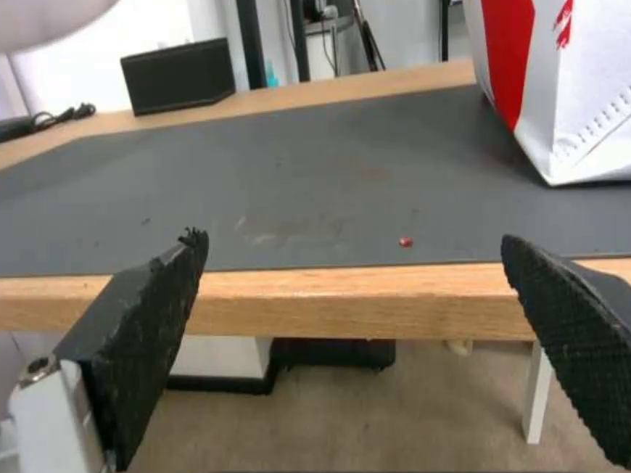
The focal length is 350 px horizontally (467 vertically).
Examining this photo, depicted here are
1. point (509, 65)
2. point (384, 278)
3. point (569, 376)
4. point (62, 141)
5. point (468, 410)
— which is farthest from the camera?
point (468, 410)

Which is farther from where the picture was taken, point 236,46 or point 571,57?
point 236,46

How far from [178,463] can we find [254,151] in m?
0.962

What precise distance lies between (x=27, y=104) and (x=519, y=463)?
154.3 centimetres

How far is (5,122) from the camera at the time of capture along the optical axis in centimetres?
85.9

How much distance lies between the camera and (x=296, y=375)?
127.0cm

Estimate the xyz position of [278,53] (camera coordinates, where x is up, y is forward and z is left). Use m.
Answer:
(0.547, 1.420, 0.147)

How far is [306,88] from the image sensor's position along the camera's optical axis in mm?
745

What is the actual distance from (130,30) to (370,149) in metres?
0.796

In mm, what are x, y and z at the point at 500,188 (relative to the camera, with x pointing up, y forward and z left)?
(28, 272, -145)

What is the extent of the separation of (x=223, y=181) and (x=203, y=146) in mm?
140

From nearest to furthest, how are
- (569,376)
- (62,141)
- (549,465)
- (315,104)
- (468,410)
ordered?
(569,376) → (315,104) → (62,141) → (549,465) → (468,410)

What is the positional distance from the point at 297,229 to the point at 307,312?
6.4cm

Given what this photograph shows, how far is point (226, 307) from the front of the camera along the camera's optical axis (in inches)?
9.52

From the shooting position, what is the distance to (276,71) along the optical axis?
140.3cm

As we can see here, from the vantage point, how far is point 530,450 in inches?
36.53

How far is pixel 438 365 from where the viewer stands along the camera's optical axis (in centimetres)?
119.0

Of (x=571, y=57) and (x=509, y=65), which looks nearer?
(x=571, y=57)

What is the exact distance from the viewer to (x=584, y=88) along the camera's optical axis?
22.5cm

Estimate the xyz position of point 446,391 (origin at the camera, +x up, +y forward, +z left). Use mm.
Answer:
(-370, 1108, -418)

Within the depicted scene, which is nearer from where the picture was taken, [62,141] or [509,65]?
[509,65]

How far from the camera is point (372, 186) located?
1.024 ft

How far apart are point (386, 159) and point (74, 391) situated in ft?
1.044
